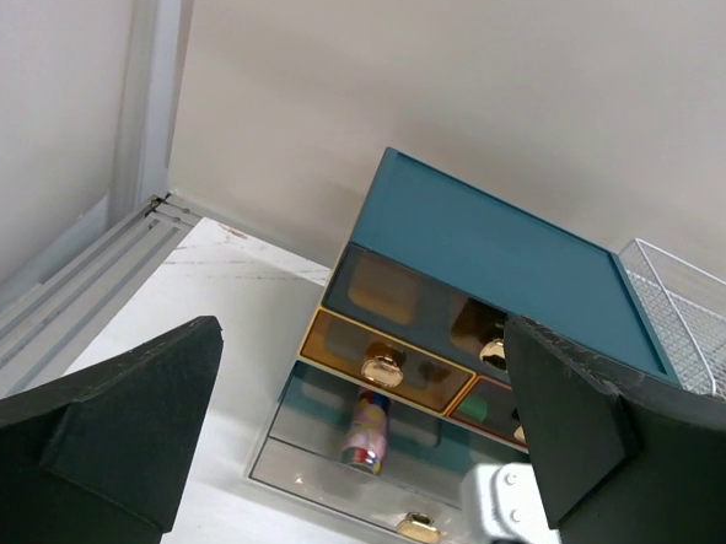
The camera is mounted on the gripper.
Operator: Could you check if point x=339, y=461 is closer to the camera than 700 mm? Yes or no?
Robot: yes
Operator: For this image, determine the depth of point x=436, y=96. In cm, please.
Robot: Maybe 61.4 cm.
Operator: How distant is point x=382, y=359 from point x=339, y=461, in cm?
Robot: About 13.3 cm, straight-line.
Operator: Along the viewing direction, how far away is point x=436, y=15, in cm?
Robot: Estimated at 56.3 cm.
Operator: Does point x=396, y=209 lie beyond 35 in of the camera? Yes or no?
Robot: no
